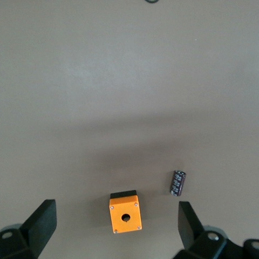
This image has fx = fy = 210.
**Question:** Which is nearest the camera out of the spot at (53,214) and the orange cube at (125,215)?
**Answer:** spot at (53,214)

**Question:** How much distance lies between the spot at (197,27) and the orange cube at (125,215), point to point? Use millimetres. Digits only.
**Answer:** 501

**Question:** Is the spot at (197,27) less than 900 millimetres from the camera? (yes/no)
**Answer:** yes

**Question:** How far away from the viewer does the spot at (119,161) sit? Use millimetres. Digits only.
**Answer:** 549

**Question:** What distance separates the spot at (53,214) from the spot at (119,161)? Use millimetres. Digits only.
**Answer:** 403

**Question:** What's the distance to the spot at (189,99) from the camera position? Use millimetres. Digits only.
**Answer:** 531

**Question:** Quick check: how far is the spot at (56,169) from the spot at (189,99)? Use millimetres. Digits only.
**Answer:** 388

